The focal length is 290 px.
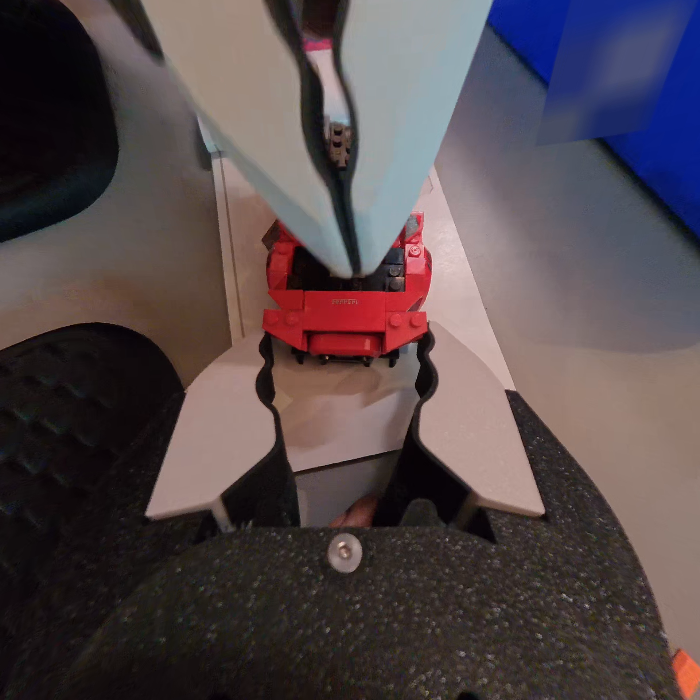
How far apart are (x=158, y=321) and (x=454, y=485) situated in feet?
0.520

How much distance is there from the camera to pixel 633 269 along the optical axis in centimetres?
15.2

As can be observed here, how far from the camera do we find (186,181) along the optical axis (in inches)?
6.94

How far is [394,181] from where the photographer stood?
2.60 inches

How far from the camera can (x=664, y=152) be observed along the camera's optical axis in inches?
5.64

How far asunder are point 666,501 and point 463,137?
211 mm

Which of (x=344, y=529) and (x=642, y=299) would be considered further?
(x=642, y=299)

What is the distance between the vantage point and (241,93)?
56 mm

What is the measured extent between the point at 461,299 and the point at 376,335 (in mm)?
58

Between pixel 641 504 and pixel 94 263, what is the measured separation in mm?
292

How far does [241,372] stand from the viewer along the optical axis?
9.7 cm

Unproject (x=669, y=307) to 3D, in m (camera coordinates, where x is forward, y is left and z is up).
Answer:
(0.146, -0.159, 0.021)

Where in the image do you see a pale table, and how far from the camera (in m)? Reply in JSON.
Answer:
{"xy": [457, 293], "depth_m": 0.153}

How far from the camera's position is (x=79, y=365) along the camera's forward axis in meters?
0.131

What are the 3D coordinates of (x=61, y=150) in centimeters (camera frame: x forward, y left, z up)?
(16.5, 16.2, 11.2)

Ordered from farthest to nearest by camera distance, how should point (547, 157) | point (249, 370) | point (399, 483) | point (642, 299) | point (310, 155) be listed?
point (547, 157), point (642, 299), point (399, 483), point (249, 370), point (310, 155)

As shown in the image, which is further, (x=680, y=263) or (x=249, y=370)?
(x=680, y=263)

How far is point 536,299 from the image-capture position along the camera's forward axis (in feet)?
0.493
